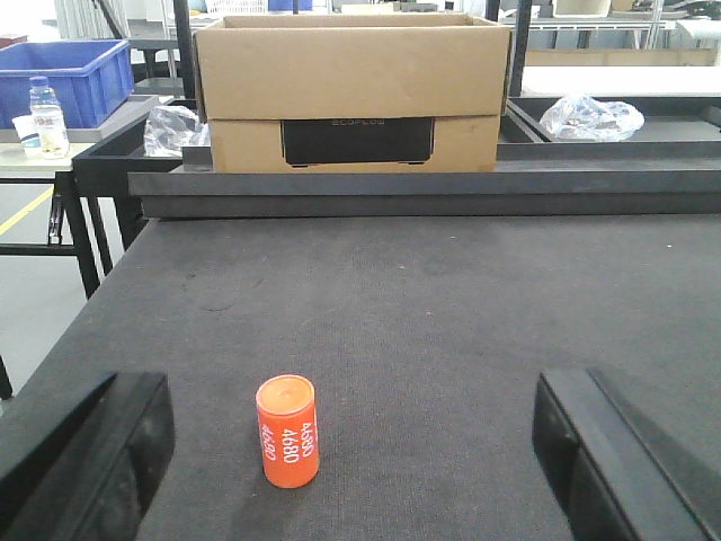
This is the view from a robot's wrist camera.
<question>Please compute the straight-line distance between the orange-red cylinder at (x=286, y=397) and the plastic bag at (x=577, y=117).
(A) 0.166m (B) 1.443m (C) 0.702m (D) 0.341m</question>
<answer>B</answer>
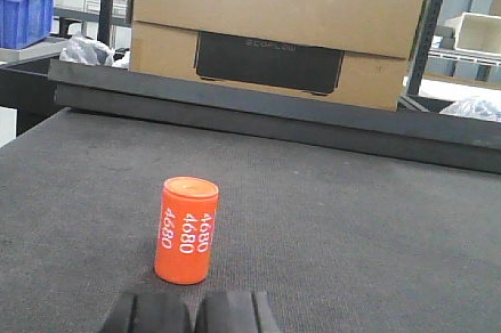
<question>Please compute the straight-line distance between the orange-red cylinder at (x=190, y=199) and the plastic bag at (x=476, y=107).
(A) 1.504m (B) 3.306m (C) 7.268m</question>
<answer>A</answer>
